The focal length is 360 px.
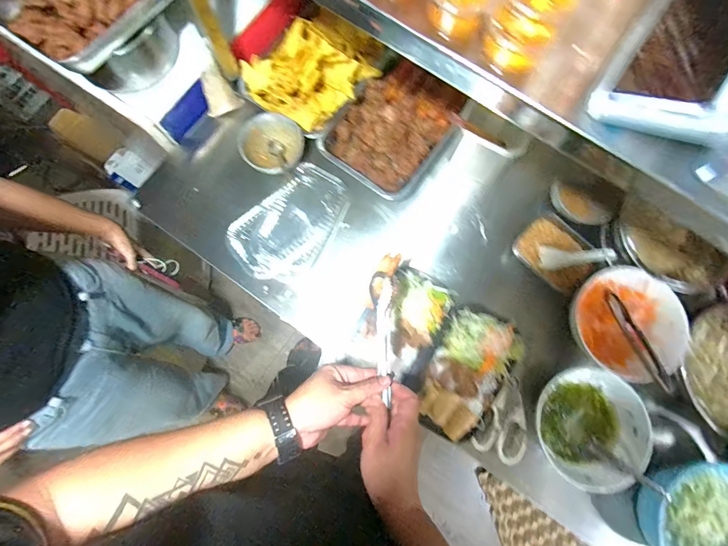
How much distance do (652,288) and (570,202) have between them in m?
0.198

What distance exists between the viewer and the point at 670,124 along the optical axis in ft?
0.934

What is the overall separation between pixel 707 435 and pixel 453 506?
118.6 centimetres

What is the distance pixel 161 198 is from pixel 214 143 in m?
0.163

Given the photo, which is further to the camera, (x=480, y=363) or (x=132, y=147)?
(x=132, y=147)

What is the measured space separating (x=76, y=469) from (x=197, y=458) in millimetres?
99

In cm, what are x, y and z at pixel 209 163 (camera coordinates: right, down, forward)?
(-34.2, -24.2, 78.4)

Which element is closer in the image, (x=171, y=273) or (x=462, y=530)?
(x=171, y=273)

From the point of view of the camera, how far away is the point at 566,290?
25.20 inches

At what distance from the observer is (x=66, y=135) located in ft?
4.442

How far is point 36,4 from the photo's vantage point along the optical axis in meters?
0.549

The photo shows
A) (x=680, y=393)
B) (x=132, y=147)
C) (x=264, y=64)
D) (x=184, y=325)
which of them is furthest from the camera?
(x=132, y=147)

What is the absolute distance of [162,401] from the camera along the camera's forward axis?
2.709ft

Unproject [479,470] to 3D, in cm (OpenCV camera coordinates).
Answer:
(43.7, 74.7, 134.1)

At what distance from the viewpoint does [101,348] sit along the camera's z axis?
0.592 metres

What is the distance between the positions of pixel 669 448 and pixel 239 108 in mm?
1023

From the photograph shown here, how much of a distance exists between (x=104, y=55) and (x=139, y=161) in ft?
2.559

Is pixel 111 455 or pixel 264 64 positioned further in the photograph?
pixel 264 64

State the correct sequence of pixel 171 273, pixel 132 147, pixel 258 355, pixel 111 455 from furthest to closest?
pixel 258 355 → pixel 132 147 → pixel 171 273 → pixel 111 455

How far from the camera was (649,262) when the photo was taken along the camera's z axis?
0.589 meters

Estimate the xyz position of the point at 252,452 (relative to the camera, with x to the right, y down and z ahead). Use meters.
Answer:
(-0.120, 0.194, 0.383)

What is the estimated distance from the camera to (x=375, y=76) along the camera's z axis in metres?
0.696

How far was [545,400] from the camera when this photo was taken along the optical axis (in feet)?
1.883
